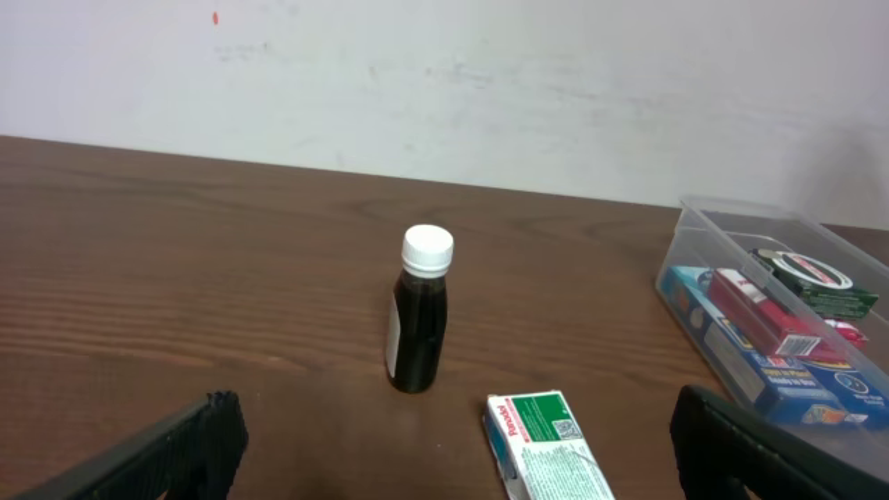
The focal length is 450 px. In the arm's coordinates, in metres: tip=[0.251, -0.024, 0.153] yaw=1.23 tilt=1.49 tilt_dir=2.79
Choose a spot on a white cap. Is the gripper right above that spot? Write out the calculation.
White cap: at (427, 250)
Spot straight below the gripper: below the image
Offset right in the image ≈ -0.002 m
Offset up in the image ≈ 0.157 m
Image right, in the arm's axes = (cos(yaw), sin(yaw)) = (cos(1.23), sin(1.23)) = (0.334, 0.942)
Image up, in the arm's axes = (-sin(yaw), cos(yaw)) = (-0.942, 0.334)
Move = offset right × image right + offset up × image up = -0.002 × (0.334, 0.942) + 0.157 × (-0.942, 0.334) = (-0.149, 0.051) m
Goal = tip + move = (0.251, -0.024) + (-0.149, 0.051) = (0.102, 0.027) m
Distance to move = √((-0.149)² + 0.051²) = 0.157 m
Lined up (within 0.02 m)? 0.157 ≥ 0.02, so no
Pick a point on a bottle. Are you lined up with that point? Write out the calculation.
Bottle: at (418, 311)
Spot straight below the gripper: below the image
Offset right in the image ≈ 0.000 m
Offset up in the image ≈ 0.154 m
Image right, in the arm's axes = (cos(yaw), sin(yaw)) = (cos(1.23), sin(1.23)) = (0.334, 0.942)
Image up, in the arm's axes = (-sin(yaw), cos(yaw)) = (-0.942, 0.334)
Move = offset right × image right + offset up × image up = 0.000 × (0.334, 0.942) + 0.154 × (-0.942, 0.334) = (-0.145, 0.051) m
Goal = tip + move = (0.251, -0.024) + (-0.145, 0.051) = (0.106, 0.027) m
Distance to move = √((-0.145)² + 0.051²) = 0.154 m
Lined up (within 0.02 m)? 0.154 ≥ 0.02, so no
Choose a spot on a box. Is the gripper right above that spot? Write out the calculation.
Box: at (547, 465)
Spot straight below the gripper: below the image
Offset right in the image ≈ 0.079 m
Offset up in the image ≈ 0.083 m
Image right, in the arm's axes = (cos(yaw), sin(yaw)) = (cos(1.23), sin(1.23)) = (0.334, 0.942)
Image up, in the arm's axes = (-sin(yaw), cos(yaw)) = (-0.942, 0.334)
Move = offset right × image right + offset up × image up = 0.079 × (0.334, 0.942) + 0.083 × (-0.942, 0.334) = (-0.052, 0.102) m
Goal = tip + move = (0.251, -0.024) + (-0.052, 0.102) = (0.199, 0.078) m
Distance to move = √((-0.052)² + 0.102²) = 0.114 m
Lined up (within 0.02 m)? 0.114 ≥ 0.02, so no
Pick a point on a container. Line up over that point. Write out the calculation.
Container: at (704, 240)
Spot straight below the gripper: below the image
Offset right in the image ≈ 0.246 m
Offset up in the image ≈ 0.284 m
Image right, in the arm's axes = (cos(yaw), sin(yaw)) = (cos(1.23), sin(1.23)) = (0.334, 0.942)
Image up, in the arm's axes = (-sin(yaw), cos(yaw)) = (-0.942, 0.334)
Move = offset right × image right + offset up × image up = 0.246 × (0.334, 0.942) + 0.284 × (-0.942, 0.334) = (-0.185, 0.327) m
Goal = tip + move = (0.251, -0.024) + (-0.185, 0.327) = (0.066, 0.303) m
Distance to move = √((-0.185)² + 0.327²) = 0.376 m
Lined up already (within 0.02 m)? 0.376 ≥ 0.02, so no
